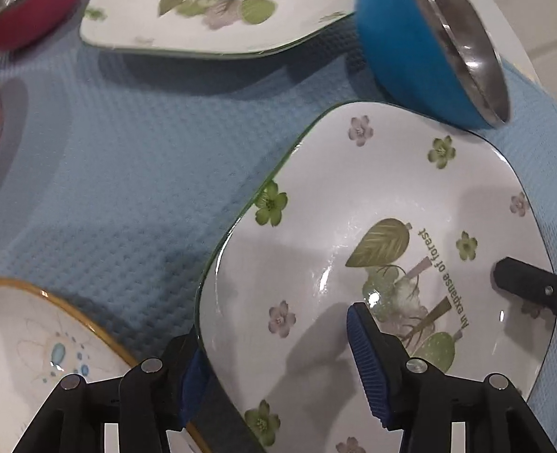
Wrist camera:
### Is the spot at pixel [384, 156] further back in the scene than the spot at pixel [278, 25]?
no

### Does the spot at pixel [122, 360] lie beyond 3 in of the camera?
yes

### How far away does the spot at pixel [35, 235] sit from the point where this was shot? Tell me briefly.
I'd say 4.9 in.

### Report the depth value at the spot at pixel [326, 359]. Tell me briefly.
4.8 in from the camera.

